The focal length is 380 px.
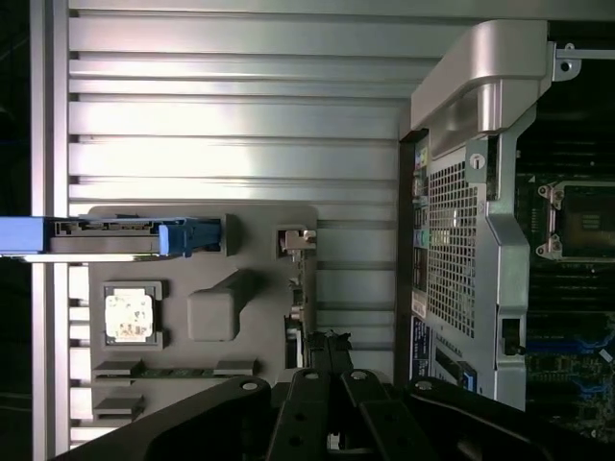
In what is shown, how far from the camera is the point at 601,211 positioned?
34.8 centimetres

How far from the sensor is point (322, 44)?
1.184 feet

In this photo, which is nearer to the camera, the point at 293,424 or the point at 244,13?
the point at 293,424

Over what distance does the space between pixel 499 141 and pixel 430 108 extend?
69 mm

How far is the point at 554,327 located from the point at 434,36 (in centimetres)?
29.9

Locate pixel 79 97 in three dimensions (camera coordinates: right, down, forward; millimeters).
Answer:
(-222, -135, 365)

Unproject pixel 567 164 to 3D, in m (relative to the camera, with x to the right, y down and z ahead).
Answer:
(0.242, -0.065, 0.347)

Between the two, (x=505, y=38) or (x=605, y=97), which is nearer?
(x=505, y=38)

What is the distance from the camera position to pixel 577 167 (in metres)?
0.347

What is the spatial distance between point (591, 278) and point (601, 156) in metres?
0.114

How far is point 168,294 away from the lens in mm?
361

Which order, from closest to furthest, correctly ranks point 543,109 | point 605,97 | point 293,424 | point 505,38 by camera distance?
point 293,424
point 505,38
point 605,97
point 543,109

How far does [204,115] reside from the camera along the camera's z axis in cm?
36.3

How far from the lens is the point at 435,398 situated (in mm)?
97

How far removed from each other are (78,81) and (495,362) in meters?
0.423

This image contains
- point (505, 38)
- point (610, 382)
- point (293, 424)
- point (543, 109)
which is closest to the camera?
point (293, 424)

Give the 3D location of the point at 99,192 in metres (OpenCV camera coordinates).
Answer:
(-0.202, -0.042, 0.366)

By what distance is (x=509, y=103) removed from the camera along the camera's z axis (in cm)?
20.0

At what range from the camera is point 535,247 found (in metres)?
0.350

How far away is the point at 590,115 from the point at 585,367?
0.233 metres

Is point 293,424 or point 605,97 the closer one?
point 293,424

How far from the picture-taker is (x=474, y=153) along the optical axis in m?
0.213

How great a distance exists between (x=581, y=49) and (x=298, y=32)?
0.243 metres
